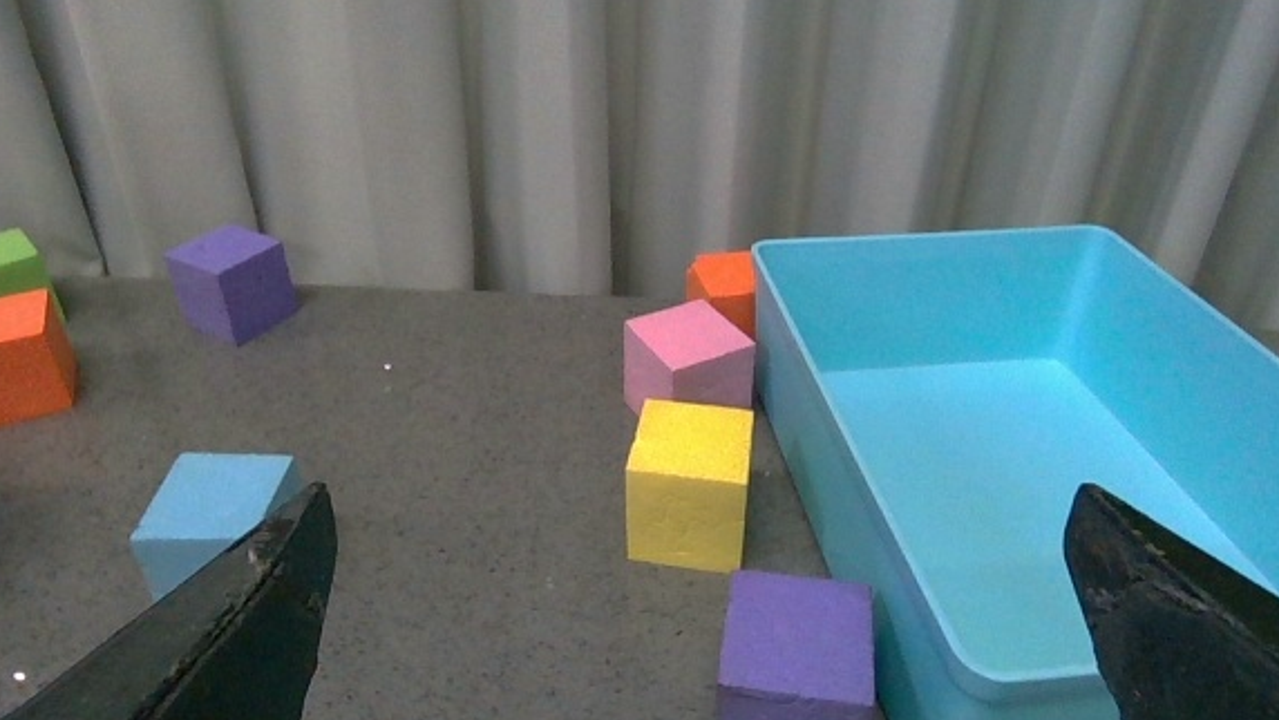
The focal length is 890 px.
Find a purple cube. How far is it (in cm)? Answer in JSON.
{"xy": [794, 667], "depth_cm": 34.2}
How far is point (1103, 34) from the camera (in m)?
0.595
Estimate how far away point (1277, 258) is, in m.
0.690
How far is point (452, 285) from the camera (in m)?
0.737
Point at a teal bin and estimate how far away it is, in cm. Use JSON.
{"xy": [953, 376], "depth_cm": 60.8}
